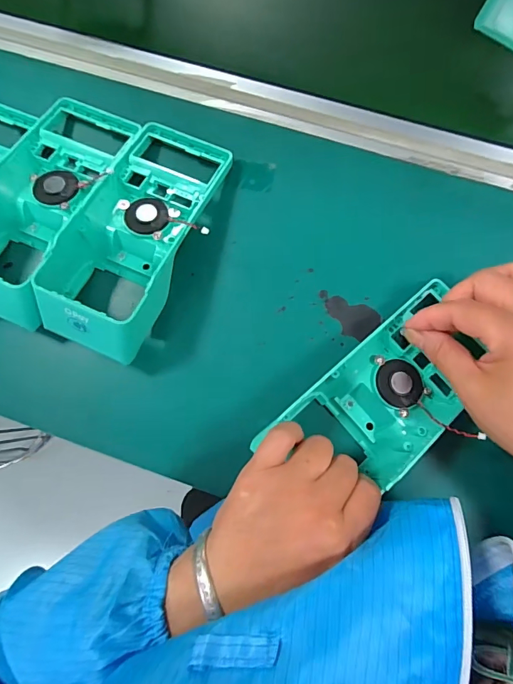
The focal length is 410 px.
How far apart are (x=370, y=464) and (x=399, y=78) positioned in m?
0.414

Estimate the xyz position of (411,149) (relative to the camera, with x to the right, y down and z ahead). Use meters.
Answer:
(0.128, -0.159, 0.334)

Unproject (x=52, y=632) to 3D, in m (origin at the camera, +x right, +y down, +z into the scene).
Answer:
(-0.113, 0.162, 0.234)

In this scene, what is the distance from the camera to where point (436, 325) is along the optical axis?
260 millimetres

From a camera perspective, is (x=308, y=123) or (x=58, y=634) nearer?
(x=58, y=634)

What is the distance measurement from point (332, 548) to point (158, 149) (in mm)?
330

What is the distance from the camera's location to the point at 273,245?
1.099 ft

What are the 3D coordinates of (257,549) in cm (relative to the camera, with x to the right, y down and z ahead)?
(0.1, 11.1, 22.1)

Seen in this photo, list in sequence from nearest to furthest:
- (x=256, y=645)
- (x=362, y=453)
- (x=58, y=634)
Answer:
(x=256, y=645), (x=58, y=634), (x=362, y=453)

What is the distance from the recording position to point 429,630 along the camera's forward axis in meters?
0.192

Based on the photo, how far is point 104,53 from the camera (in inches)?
14.63

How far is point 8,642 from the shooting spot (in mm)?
244

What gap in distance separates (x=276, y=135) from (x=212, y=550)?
1.041 feet

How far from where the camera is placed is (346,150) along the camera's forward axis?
34.1cm

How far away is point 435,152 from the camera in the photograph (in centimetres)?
33.2

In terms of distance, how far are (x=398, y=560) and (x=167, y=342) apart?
0.222 metres

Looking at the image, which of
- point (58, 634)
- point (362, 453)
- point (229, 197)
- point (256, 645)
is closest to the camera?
point (256, 645)

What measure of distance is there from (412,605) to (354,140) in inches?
13.02

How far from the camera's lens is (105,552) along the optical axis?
26.1 centimetres

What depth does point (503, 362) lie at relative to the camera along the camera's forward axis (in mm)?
223

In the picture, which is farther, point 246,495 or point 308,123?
point 308,123

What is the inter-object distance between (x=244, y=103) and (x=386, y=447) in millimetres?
309
